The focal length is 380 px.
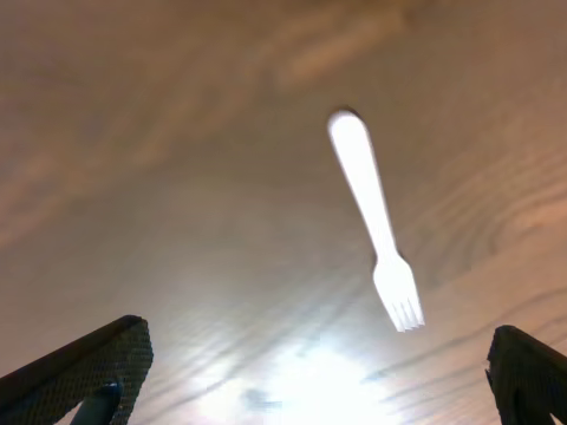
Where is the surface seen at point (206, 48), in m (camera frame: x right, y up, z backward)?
(-0.050, 0.106, -0.253)

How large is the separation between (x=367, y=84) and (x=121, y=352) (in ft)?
0.743

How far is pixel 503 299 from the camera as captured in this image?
284 mm

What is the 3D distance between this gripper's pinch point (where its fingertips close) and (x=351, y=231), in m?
0.185

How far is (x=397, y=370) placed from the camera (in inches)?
11.54

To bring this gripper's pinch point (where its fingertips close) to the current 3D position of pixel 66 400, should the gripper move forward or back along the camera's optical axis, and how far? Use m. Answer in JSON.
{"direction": "back", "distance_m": 0.024}

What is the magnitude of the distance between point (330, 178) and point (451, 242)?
0.340 ft

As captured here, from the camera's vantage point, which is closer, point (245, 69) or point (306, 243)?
point (245, 69)

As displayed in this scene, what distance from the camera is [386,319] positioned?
0.286 metres

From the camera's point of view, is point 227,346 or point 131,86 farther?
point 227,346

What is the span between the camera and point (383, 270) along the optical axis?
27.9 centimetres

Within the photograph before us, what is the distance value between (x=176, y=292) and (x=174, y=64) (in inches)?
6.12

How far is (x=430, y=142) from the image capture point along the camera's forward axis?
26.4cm

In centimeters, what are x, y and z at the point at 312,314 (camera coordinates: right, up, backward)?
(2.2, -7.6, -28.4)

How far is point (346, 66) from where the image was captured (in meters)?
0.255

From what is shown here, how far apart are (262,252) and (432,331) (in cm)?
14.5

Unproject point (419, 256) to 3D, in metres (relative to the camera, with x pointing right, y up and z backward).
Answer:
(0.102, -0.033, -0.278)

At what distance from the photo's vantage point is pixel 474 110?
0.260 meters

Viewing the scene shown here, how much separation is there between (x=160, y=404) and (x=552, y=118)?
0.360 m

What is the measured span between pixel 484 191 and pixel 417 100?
8.4 cm

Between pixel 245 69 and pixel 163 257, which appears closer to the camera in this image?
pixel 245 69

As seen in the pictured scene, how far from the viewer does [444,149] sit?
0.264m

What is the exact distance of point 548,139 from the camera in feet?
0.865

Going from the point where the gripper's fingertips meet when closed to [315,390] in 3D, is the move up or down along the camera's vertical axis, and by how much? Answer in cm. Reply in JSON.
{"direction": "down", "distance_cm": 10.3}

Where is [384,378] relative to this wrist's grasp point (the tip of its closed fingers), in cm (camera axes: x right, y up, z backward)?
(7.1, -9.6, -20.0)
